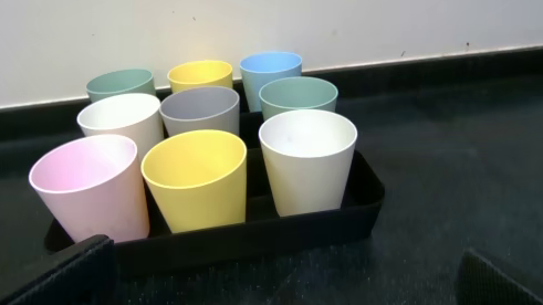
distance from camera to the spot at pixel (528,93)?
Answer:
52.6 cm
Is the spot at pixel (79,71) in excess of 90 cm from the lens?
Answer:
Nope
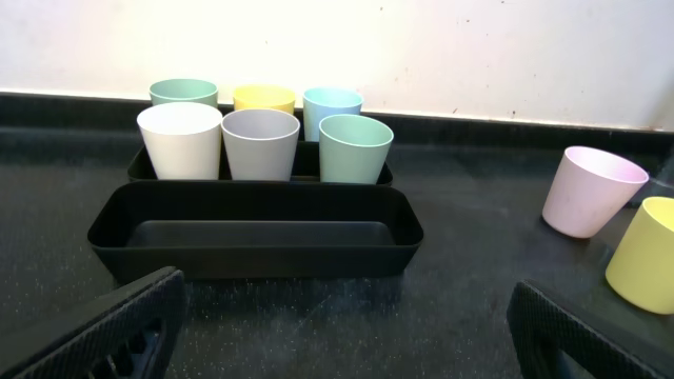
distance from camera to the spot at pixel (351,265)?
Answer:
27.8 cm
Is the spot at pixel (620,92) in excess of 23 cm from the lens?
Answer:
Yep
